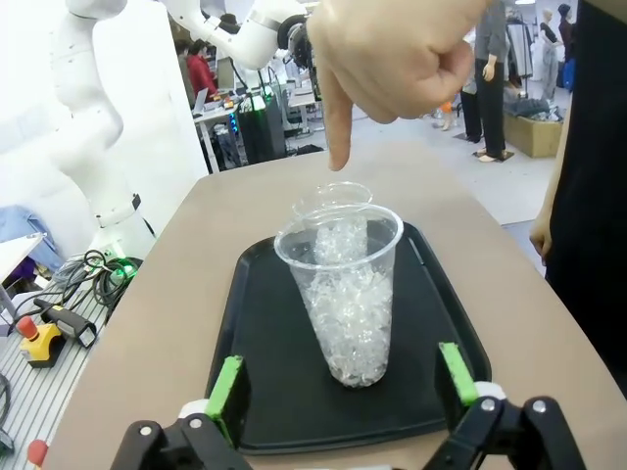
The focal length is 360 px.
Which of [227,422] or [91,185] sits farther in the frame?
[91,185]

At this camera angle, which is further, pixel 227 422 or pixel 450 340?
pixel 450 340

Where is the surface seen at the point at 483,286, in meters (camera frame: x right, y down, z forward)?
(0.195, 0.044, 0.360)

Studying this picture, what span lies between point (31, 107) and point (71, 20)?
166.3 centimetres

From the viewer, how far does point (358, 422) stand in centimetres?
26.2

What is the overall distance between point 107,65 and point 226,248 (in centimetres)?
157.0

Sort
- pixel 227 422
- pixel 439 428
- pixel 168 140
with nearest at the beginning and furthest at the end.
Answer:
pixel 227 422 < pixel 439 428 < pixel 168 140

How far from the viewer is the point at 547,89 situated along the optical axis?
12.778ft

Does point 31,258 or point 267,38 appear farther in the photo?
point 31,258

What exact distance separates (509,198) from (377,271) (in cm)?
250.4

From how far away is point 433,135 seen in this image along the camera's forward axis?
11.964 feet

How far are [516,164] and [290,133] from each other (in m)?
2.526

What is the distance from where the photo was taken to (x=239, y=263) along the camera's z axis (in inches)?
19.03

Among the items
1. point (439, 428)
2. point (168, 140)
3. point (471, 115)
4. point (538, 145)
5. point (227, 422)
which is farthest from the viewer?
point (471, 115)

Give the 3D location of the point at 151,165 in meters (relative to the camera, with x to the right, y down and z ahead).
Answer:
(-0.838, -0.433, 1.770)

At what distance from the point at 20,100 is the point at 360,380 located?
95.60 inches

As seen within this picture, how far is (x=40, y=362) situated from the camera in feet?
1.788

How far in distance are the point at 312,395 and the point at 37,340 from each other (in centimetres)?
59.8

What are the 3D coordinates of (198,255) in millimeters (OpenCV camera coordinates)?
(-174, 14, 556)

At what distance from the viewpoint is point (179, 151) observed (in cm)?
177.1

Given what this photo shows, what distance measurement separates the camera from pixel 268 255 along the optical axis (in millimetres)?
504

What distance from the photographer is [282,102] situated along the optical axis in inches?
141.19

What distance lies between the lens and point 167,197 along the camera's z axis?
1.868m
